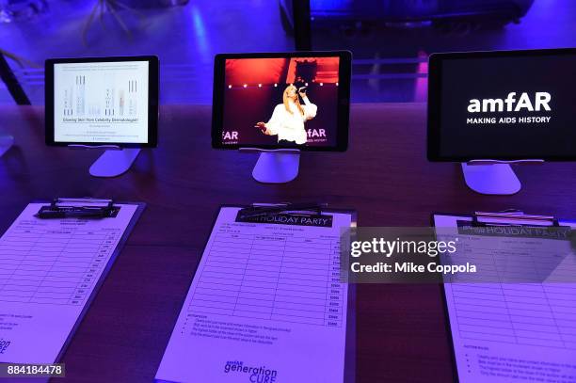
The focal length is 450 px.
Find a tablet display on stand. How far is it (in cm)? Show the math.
Location: (281, 107)
Opposite edges: (212, 119), (349, 95)
Span in pixels = sqrt((349 - 212)**2 + (119 - 95)**2) = 139 px
Real span ~ 23.6 cm
Distance = focal length * real span / span in pixels = 450 * 23.6 / 139 = 76.4 cm
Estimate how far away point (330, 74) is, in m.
0.748
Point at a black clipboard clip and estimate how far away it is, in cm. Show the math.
Location: (280, 209)
Opposite edges: (238, 212), (327, 205)
Span in pixels = sqrt((327 - 238)**2 + (212 - 205)**2) = 89 px
Real span ~ 13.8 cm
Distance = focal length * real span / span in pixels = 450 * 13.8 / 89 = 69.8 cm
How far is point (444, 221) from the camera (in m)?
0.667
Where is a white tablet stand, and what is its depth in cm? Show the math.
Location: (493, 176)
Opposite edges: (464, 176), (543, 161)
Span in pixels = sqrt((543 - 464)**2 + (176 - 161)**2) = 80 px
Real span ~ 12.9 cm
Distance = focal length * real span / span in pixels = 450 * 12.9 / 80 = 72.6 cm
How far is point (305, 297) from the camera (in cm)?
58.7
